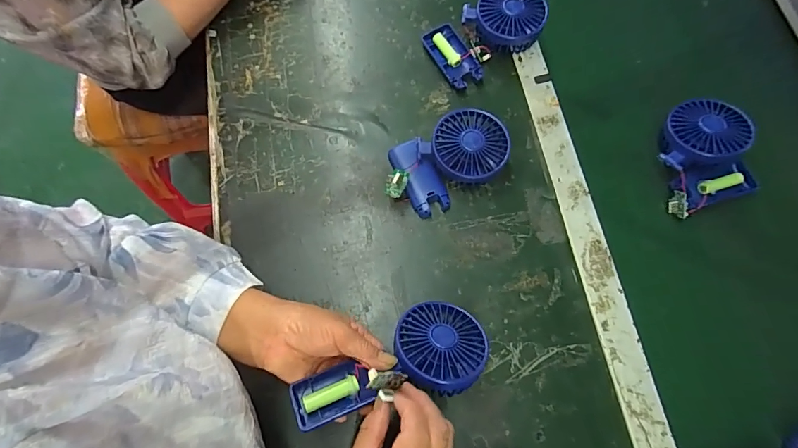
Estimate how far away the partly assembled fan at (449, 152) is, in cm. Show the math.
Opposite edges: (405, 194), (506, 129)
Physical span ≈ 14.0 cm
Apparent span = √((506 - 405)² + (194 - 129)²) = 120 px
Focal length ≈ 410 px
Depth = focal length · physical span / apparent span = 410 · 14.0 / 120 = 47.8 cm
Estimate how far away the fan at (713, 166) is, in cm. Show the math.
Opposite edges: (687, 100), (686, 218)
Physical span ≈ 13.8 cm
Apparent span = √((687 - 686)² + (218 - 100)²) = 118 px
Depth = focal length · physical span / apparent span = 410 · 13.8 / 118 = 47.9 cm
